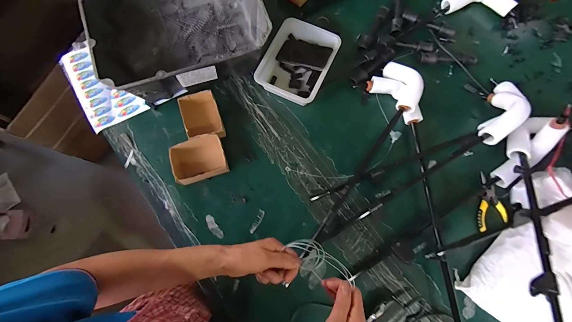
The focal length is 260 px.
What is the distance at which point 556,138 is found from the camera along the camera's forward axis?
638 millimetres

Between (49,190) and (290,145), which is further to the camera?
(49,190)

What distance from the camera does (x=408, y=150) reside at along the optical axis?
73.5 centimetres

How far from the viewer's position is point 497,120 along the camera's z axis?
647mm

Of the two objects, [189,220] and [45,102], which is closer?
[189,220]

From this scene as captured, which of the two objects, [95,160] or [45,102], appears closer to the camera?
[45,102]

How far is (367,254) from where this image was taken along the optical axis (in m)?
0.66

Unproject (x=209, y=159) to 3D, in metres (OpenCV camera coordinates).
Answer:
(-0.207, -0.004, 0.704)

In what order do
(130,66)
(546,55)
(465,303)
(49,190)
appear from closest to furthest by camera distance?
1. (465,303)
2. (130,66)
3. (546,55)
4. (49,190)

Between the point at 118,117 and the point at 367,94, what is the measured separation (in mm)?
729

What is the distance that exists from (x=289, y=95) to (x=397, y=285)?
57.1 cm

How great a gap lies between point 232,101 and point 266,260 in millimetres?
519

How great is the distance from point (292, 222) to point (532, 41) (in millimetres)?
951

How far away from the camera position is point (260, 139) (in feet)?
2.44

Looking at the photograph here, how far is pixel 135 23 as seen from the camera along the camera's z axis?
79.6 centimetres

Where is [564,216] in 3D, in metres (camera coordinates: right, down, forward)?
(0.565, 0.113, 0.529)

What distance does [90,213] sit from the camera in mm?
1502

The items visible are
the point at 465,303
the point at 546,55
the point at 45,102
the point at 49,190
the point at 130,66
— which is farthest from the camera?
the point at 49,190

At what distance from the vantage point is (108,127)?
29.58 inches

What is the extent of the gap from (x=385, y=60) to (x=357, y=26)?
0.704 feet

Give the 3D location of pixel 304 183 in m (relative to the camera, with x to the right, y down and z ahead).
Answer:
(0.050, 0.062, 0.710)

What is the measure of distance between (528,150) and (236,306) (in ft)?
2.74

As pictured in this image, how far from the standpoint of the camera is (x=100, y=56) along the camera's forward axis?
650 millimetres
